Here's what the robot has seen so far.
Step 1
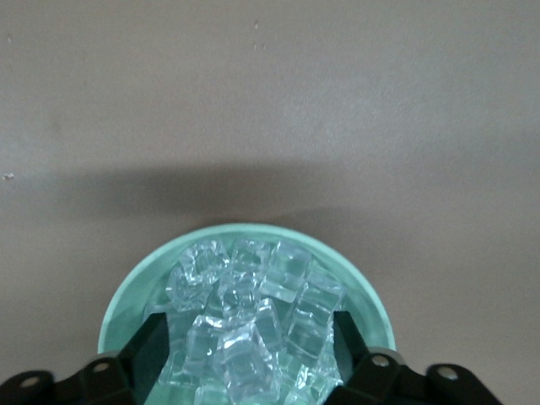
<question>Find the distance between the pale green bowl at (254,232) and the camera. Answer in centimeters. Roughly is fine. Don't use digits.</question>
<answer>fifteen centimetres</answer>
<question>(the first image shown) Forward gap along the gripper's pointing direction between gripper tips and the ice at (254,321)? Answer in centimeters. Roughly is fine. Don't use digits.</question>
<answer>one centimetre</answer>
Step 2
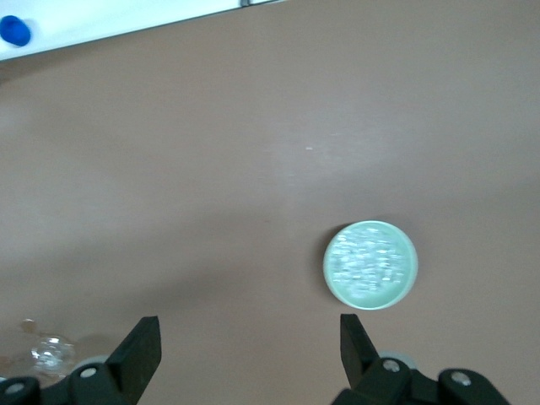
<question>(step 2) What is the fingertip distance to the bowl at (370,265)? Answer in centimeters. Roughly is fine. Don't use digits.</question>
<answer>thirty-nine centimetres</answer>
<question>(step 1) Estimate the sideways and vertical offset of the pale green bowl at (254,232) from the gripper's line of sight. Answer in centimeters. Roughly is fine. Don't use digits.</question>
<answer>right: zero centimetres, up: five centimetres</answer>
